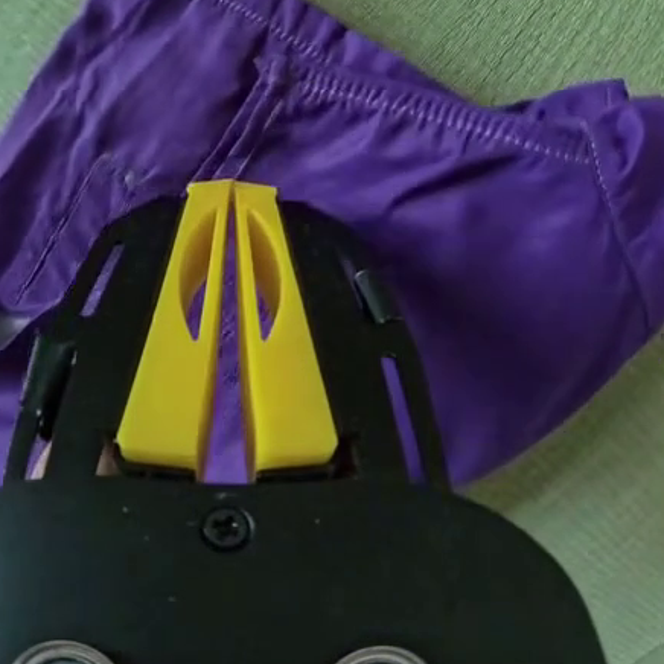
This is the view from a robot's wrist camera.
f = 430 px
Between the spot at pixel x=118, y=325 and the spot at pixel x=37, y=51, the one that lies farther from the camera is the spot at pixel x=37, y=51.
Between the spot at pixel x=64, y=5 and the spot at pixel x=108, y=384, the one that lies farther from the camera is the spot at pixel x=64, y=5.
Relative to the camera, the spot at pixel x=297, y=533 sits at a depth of 5.5 centimeters.
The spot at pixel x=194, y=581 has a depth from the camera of 4.8 centimeters.
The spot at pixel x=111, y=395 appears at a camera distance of 6.7 centimeters.
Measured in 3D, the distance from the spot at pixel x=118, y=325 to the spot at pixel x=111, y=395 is 1.5 centimeters.
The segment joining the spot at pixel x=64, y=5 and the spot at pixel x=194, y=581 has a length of 31.8 centimeters.
